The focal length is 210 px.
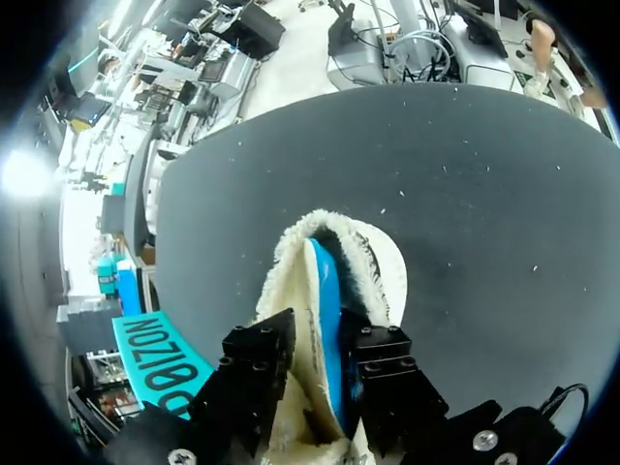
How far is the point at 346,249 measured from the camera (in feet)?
0.31

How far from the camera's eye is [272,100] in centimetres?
121.4

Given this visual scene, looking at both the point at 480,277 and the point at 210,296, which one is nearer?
the point at 480,277

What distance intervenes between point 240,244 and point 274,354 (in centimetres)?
15.3

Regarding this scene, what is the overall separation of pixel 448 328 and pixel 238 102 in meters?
1.85

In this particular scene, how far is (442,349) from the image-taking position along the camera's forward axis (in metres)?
0.11

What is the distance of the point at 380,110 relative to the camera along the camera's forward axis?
0.426 feet

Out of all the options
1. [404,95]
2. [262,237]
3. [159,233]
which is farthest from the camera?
[159,233]

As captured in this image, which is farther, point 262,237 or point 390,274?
point 262,237

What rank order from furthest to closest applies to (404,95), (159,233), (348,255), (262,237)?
(159,233) → (262,237) → (404,95) → (348,255)

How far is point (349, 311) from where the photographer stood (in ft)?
0.34

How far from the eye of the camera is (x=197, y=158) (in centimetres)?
27.6

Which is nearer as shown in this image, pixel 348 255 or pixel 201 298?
pixel 348 255

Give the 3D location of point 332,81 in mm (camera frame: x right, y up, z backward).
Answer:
(59, 687, -691)

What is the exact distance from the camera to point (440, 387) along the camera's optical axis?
0.343 ft

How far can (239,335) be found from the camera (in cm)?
8.1

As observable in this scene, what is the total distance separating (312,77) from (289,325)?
4.834ft

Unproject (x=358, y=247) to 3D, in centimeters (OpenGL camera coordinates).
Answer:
(1.8, -0.3, -9.2)

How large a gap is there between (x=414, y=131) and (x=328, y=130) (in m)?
0.07

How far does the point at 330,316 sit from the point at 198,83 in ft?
7.87

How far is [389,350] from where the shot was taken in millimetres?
74

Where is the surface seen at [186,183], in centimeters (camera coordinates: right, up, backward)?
(-23.2, 9.9, -29.4)

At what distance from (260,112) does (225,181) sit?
4.609 feet
